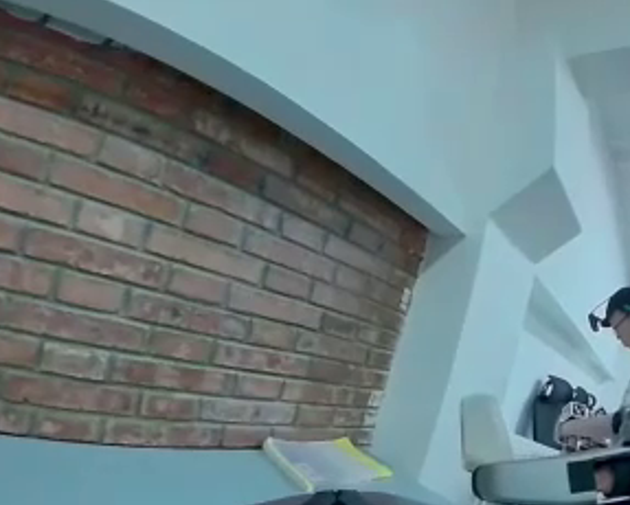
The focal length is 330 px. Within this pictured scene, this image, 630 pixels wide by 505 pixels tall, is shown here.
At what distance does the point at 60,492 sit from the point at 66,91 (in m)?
0.615

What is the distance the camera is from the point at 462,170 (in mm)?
866

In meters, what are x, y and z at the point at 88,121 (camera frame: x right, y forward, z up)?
(-0.371, 0.501, 0.232)

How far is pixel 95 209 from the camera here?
507mm

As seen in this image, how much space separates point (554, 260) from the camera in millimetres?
1287

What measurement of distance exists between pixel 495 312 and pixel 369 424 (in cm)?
50.0

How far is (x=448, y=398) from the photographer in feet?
2.513

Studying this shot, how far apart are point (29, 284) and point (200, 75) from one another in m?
0.437

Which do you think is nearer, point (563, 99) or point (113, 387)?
point (113, 387)

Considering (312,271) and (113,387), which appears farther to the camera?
(312,271)

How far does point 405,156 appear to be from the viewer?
730mm

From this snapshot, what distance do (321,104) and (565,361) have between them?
2.650m

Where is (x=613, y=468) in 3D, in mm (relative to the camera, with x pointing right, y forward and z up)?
(176, 123, -116)

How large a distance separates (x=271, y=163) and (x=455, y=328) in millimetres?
605

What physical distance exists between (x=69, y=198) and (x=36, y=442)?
407 mm

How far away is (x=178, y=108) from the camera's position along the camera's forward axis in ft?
1.934

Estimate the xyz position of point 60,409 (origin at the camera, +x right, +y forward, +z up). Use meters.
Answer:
(-0.439, 0.443, -0.242)

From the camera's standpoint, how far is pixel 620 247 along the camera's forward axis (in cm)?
271.0

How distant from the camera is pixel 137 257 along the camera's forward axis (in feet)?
1.784

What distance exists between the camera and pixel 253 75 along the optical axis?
52.6cm

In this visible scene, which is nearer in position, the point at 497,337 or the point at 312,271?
the point at 312,271

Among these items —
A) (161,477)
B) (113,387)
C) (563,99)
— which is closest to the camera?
(161,477)

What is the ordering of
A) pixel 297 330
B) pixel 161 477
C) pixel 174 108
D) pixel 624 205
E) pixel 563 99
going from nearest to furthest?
pixel 161 477 → pixel 174 108 → pixel 297 330 → pixel 563 99 → pixel 624 205
